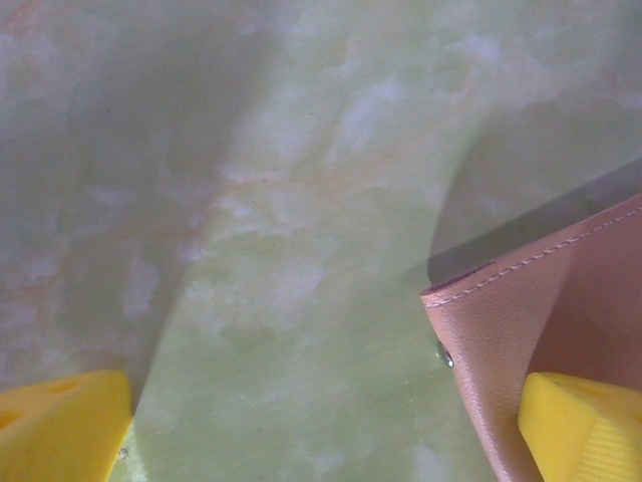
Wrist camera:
Prompt: please estimate depth for point <414, 226>
(A) 35.3 centimeters (B) 10.0 centimeters (C) 18.8 centimeters
Response: B

Prompt: From where this photo was taken, how far away is point <410, 75>?
(A) 6.2 centimeters (B) 10.3 centimeters
Response: B

Prompt: What's the camera's distance to point <44, 297>?
(A) 1.3 centimeters (B) 2.5 centimeters (C) 9.5 centimeters (D) 4.8 centimeters
Response: C

Prompt: quick q: point <425, 259> under 4 centimeters from the cam?
(A) No (B) Yes
Response: A

Prompt: Estimate depth: point <504, 257>.
(A) 5.7 centimeters (B) 9.1 centimeters (C) 14.7 centimeters
Response: B

Prompt: How far from the camera would you say point <174, 162> is?
(A) 15.6 centimeters (B) 24.8 centimeters (C) 39.4 centimeters (D) 9.8 centimeters
Response: D

